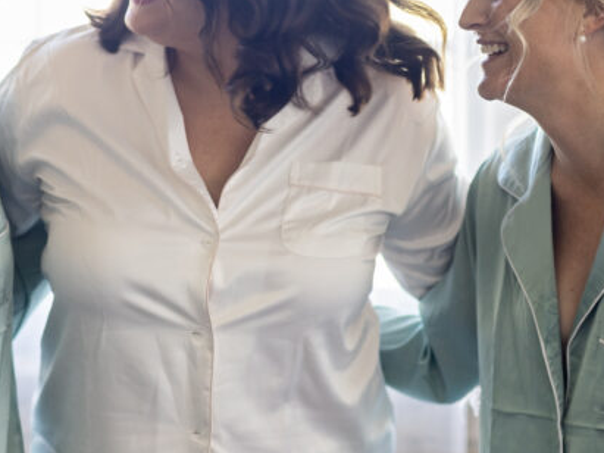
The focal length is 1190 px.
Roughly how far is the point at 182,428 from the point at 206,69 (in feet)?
1.66

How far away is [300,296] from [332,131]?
0.81ft

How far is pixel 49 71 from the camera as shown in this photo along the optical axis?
5.71 feet

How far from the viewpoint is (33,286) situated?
1874 mm

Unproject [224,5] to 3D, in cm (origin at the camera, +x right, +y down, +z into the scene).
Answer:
(-11, -31, 165)

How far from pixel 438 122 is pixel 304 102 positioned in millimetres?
218

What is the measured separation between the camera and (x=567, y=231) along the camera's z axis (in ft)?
5.59

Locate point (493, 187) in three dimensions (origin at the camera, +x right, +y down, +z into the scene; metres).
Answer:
(0.29, -0.06, 1.79)

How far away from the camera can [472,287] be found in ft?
6.14

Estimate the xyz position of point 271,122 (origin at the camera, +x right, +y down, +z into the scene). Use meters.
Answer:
(-0.04, -0.15, 1.68)

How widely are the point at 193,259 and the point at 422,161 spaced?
378 millimetres

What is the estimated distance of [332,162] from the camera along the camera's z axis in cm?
170

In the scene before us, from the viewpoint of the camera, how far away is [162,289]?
63.3 inches

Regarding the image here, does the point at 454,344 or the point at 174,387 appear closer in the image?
the point at 174,387

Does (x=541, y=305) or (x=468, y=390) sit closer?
(x=541, y=305)

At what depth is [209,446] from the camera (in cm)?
165

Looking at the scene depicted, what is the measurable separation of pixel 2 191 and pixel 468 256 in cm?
71

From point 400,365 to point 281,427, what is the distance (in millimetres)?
350

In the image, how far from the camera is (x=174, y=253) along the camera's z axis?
162cm

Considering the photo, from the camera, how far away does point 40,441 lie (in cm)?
177
